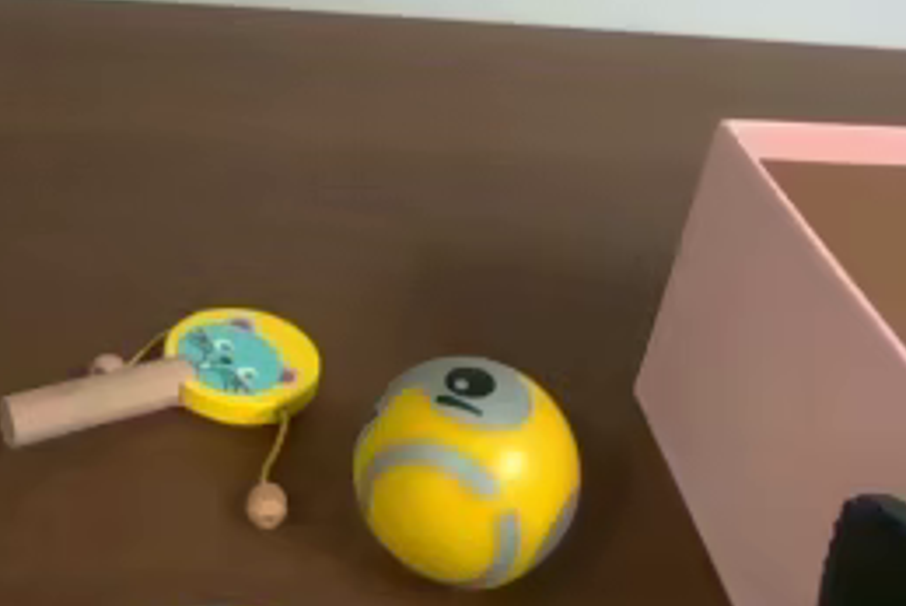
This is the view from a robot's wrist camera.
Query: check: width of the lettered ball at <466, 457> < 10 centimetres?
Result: yes
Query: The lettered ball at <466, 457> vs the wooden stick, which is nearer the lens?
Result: the lettered ball
